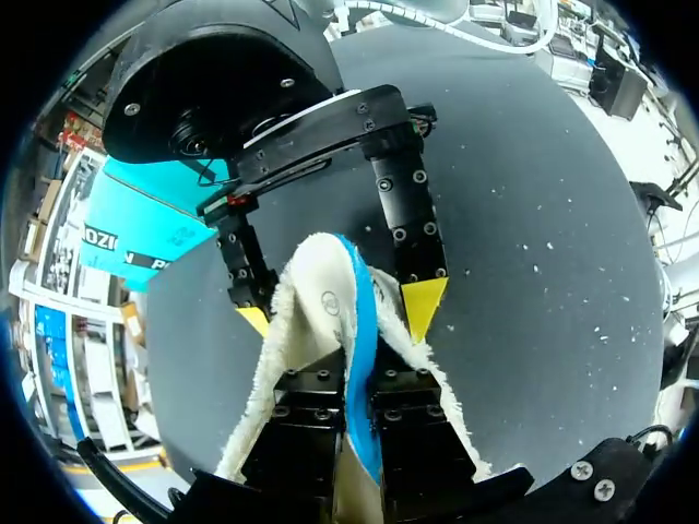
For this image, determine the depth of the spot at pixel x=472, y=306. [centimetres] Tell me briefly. The depth of the spot at pixel x=472, y=306 is 12.0 centimetres.
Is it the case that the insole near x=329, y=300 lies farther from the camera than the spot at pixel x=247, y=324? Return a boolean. false
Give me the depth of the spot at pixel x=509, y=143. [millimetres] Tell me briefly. The spot at pixel x=509, y=143 sits 132 millimetres from the camera.
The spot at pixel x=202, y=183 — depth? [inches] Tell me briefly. The z-distance from the camera to the spot at pixel x=202, y=183 is 7.4 inches.
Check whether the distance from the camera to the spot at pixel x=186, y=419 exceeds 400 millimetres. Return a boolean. false
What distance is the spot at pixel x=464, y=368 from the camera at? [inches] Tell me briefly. The spot at pixel x=464, y=368 appears at a camera distance of 4.5 inches.
